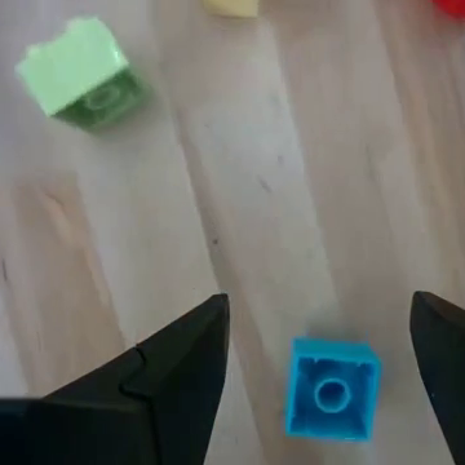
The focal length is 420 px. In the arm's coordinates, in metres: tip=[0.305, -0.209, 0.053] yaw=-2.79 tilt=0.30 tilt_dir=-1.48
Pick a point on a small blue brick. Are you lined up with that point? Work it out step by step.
Small blue brick: at (331, 389)
Spot straight below the gripper: (299, 274)
Gap right in the picture ≈ 0.010 m
Gap up in the picture ≈ -0.041 m
Picture right, in the arm's axes = (cos(yaw), sin(yaw)) = (cos(-2.79), sin(-2.79)) = (-0.939, -0.344)
Picture up, in the arm's axes = (-sin(yaw), cos(yaw)) = (0.344, -0.939)
Move = gap right × picture right + gap up × picture up = 0.010 × (-0.939, -0.344) + (-0.041) × (0.344, -0.939) = (-0.023, 0.035) m
Target = tip + move = (0.305, -0.209) + (-0.023, 0.035) = (0.282, -0.174) m
Length of the move = √((-0.023)² + 0.035²) = 0.042 m
Lined up (within 0.02 m)? 0.042 ≥ 0.02, so no
